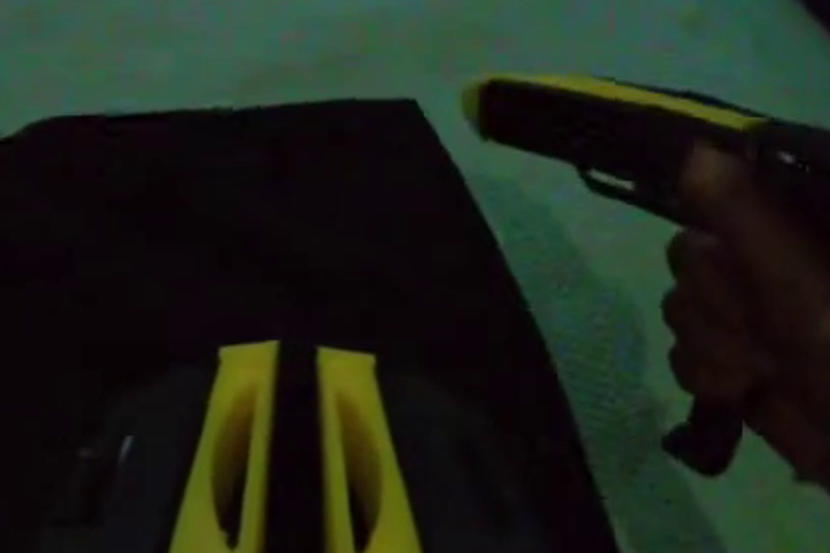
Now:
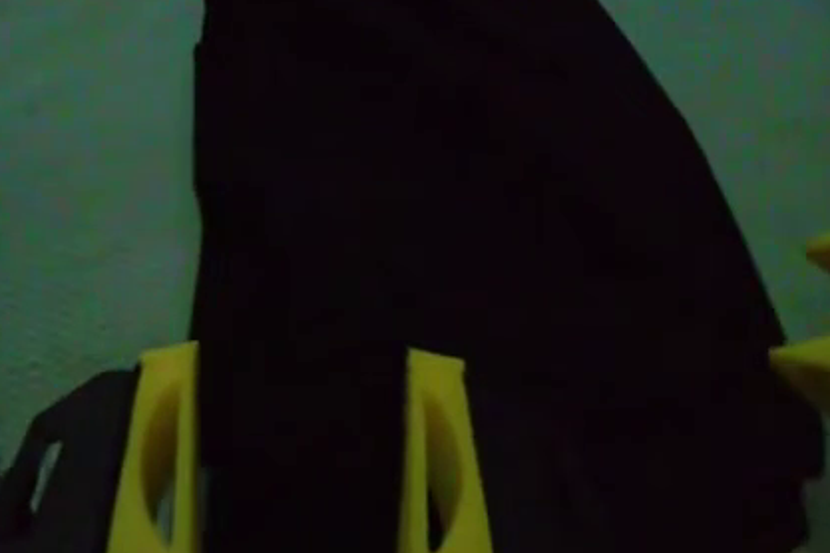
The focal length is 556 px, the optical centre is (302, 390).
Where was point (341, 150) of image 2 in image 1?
[256, 197]
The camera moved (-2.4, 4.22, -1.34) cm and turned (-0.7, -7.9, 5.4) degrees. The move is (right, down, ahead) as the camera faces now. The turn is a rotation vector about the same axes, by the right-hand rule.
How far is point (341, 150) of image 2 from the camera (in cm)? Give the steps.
Same point in image 1: (256, 197)
Lens distortion: too large to triangulate
Depth ≈ 42.3 cm
